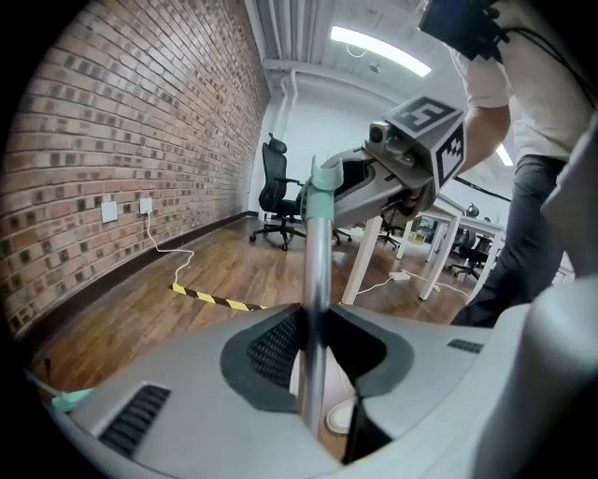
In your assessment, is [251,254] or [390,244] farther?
[390,244]

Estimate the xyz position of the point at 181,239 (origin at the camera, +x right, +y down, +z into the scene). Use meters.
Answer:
(-0.999, 0.031, 0.930)

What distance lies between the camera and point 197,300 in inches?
21.18

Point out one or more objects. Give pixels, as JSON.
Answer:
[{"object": "bare metal shaft", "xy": [316, 270]}]

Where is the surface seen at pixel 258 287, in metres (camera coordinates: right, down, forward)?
(-0.264, 0.295, 0.755)

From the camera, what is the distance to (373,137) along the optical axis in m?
0.131

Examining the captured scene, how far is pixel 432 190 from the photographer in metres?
0.108

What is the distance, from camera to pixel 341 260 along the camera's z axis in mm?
1331

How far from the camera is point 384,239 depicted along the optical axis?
2352mm

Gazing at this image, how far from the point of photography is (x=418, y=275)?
1.225m

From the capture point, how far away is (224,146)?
123.0 centimetres

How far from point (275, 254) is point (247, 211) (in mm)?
1553

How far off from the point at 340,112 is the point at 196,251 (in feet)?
9.406

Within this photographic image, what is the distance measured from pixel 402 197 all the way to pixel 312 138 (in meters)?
2.501

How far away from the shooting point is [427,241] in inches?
108.98

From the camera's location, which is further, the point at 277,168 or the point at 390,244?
the point at 390,244

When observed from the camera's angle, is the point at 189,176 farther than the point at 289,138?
No

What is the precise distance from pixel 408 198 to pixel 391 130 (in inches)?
3.02
